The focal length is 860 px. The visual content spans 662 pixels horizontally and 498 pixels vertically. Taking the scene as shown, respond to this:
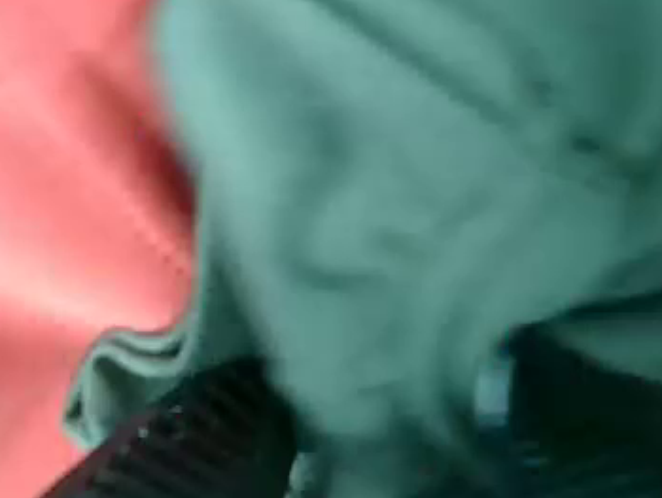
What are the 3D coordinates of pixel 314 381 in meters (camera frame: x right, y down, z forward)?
(-0.002, 0.018, 0.120)

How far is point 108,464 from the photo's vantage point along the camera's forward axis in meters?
0.098

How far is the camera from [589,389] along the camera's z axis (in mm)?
107

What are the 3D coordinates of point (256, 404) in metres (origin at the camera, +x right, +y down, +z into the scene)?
(-0.010, 0.020, 0.115)

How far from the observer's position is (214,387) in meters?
0.115

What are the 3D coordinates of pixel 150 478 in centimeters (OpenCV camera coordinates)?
(-1.9, 2.4, 9.7)

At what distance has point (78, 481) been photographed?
95 millimetres

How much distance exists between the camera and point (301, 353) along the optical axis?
120 millimetres

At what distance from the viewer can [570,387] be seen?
10.8cm

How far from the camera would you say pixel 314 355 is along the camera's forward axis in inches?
4.71

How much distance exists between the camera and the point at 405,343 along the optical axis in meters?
0.119

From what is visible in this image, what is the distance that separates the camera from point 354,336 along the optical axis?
4.70 inches
